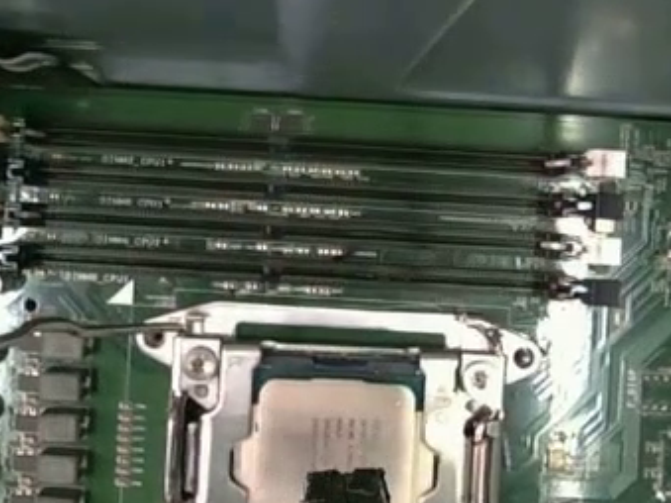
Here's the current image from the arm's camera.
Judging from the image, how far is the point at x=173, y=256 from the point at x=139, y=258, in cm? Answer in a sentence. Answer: The distance of the point at x=173, y=256 from the point at x=139, y=258 is about 0.9 centimetres.
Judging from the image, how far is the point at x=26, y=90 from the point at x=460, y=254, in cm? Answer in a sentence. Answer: The point at x=26, y=90 and the point at x=460, y=254 are 12.0 centimetres apart.
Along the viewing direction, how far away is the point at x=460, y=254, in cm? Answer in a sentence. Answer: Measured from the camera, the point at x=460, y=254 is 20.4 centimetres away.
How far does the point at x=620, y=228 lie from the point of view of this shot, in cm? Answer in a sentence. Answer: From the look of it, the point at x=620, y=228 is 19.0 centimetres from the camera.
